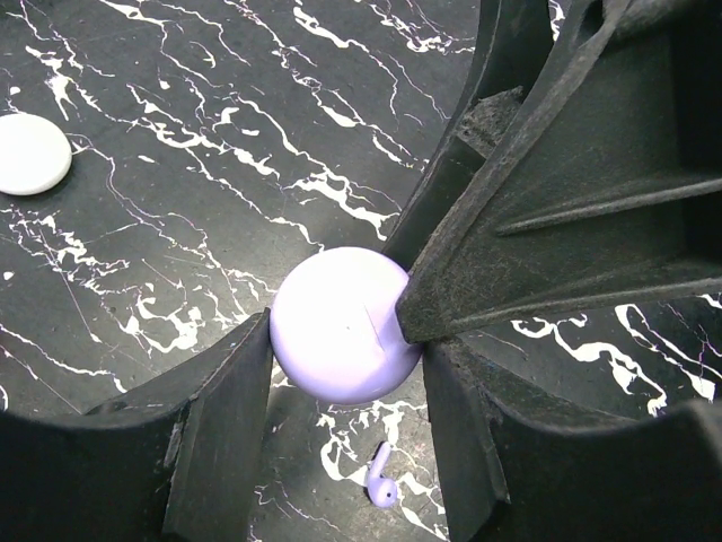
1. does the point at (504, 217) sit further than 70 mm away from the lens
yes
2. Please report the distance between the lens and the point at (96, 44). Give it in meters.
It's 0.301 m away.
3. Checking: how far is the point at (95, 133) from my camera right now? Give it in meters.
I'd say 0.279 m.
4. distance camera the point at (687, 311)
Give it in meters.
Roughly 0.317 m.
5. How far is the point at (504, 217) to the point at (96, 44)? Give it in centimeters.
The distance is about 32.2 cm.
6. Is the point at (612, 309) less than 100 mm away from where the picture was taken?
no
